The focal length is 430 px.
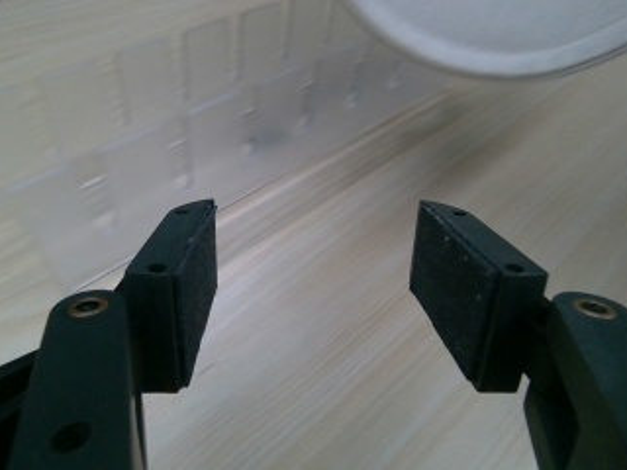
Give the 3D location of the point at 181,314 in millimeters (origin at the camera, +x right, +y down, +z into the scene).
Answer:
(-24, 14, 75)

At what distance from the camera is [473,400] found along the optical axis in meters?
0.179

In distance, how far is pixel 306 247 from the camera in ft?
0.730

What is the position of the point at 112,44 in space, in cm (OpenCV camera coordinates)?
(-16.6, -15.8, 33.9)

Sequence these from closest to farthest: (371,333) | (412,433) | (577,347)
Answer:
(577,347) → (412,433) → (371,333)

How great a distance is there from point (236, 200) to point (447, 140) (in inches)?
5.92

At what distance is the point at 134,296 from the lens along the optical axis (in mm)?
73

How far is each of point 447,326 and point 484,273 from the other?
0.020 m

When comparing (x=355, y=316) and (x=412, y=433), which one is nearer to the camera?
(x=412, y=433)

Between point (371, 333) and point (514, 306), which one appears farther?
point (371, 333)

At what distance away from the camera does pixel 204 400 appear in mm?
168

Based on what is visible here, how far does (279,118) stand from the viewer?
0.220 meters

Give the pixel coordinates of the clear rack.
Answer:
[196,138]

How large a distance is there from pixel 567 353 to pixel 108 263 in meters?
0.189

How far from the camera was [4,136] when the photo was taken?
23.9cm

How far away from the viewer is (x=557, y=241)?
0.240m

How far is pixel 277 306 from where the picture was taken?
19.9 cm

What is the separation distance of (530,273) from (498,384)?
0.023m
